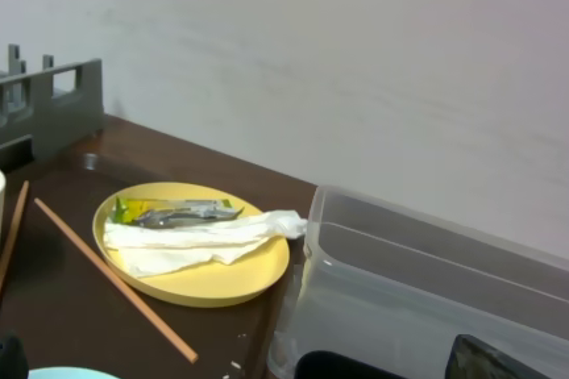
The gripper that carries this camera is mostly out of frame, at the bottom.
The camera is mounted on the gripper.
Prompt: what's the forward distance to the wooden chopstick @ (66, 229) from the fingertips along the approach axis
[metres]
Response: about 0.273 m

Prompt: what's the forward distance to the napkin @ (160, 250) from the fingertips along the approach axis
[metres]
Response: about 0.268 m

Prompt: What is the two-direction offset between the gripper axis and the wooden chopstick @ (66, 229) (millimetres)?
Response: 151 mm left / 101 mm down

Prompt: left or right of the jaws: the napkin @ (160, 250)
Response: left

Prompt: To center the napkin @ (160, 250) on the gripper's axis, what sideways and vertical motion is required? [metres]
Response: 0.066 m left / 0.120 m down

